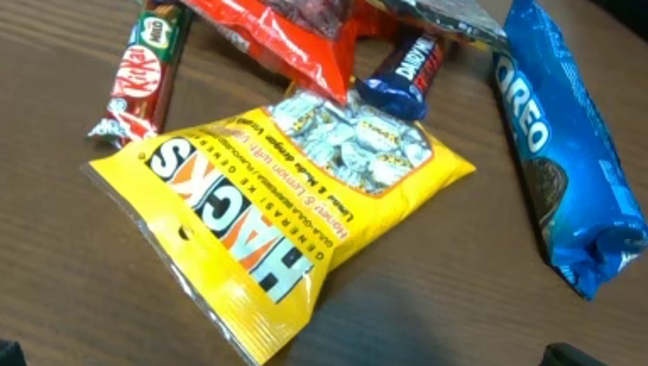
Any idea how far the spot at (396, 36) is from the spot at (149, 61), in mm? 166 mm
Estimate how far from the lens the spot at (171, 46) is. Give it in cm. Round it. 30 cm
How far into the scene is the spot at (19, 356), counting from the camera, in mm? 92 mm
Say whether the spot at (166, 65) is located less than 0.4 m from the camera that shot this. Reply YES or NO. YES
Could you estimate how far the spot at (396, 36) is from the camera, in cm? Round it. 37 cm
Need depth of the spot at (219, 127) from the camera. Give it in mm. 251 mm
